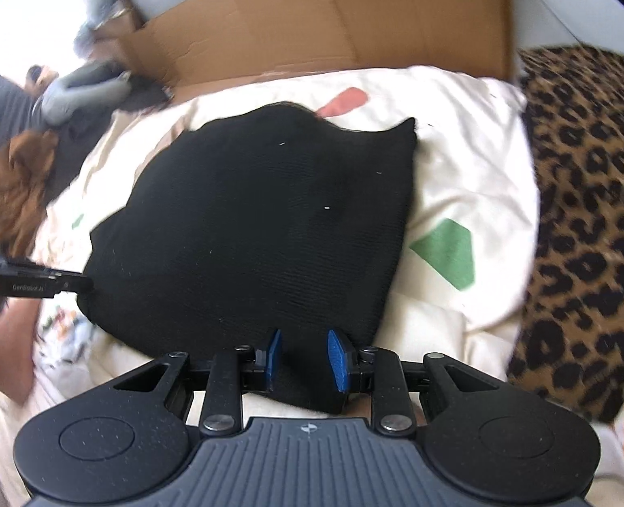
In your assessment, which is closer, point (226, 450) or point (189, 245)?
point (226, 450)

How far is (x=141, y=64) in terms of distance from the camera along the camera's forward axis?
2.100ft

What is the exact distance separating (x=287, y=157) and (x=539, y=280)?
221mm

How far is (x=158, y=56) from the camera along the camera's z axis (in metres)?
0.604

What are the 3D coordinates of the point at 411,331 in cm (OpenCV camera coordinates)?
(6.0, 4.7, 17.0)

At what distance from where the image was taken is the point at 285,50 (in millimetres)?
456

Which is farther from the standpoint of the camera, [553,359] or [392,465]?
[553,359]

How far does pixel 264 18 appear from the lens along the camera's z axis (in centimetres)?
40.2

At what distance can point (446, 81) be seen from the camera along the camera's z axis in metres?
0.287

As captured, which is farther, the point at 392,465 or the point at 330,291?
the point at 330,291

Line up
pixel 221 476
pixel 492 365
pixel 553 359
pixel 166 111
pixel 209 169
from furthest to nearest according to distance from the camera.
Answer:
pixel 166 111, pixel 209 169, pixel 492 365, pixel 553 359, pixel 221 476

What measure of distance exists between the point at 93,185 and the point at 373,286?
1.952 feet

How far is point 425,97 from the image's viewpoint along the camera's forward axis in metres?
0.292

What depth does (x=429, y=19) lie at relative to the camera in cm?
27.8

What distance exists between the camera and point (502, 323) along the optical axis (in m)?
0.156

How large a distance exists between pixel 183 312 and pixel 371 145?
21.7 centimetres

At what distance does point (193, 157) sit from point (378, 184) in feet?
0.701

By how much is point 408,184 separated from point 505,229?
83 mm

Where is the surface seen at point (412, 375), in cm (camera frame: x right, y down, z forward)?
(3.1, 3.7, 8.4)

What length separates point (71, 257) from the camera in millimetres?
375

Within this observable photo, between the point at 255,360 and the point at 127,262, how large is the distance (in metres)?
0.247

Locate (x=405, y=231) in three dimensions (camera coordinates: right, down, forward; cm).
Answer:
(7.2, -1.8, 22.2)

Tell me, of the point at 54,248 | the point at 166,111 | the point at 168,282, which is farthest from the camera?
the point at 166,111
